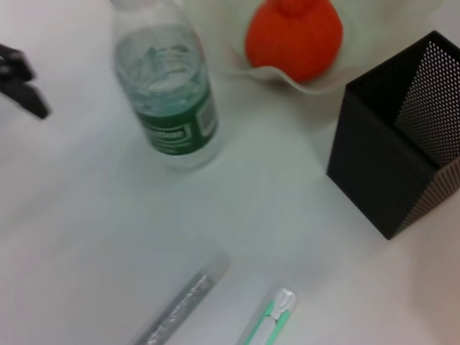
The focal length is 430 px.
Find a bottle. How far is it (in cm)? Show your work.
Location: (167, 86)
Endpoints: (122, 91), (208, 72)
Size in the image = √((208 - 122)² + (91 - 72)²) = 88 px
True size ≈ 5.8 cm
Distance from the camera = focal length × true size / size in the image = 430 × 5.8 / 88 = 28.3 cm
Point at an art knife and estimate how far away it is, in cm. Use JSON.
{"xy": [269, 324], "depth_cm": 29.8}
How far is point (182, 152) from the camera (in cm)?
33.6
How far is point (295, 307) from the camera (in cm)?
30.3
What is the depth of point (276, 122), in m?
0.38
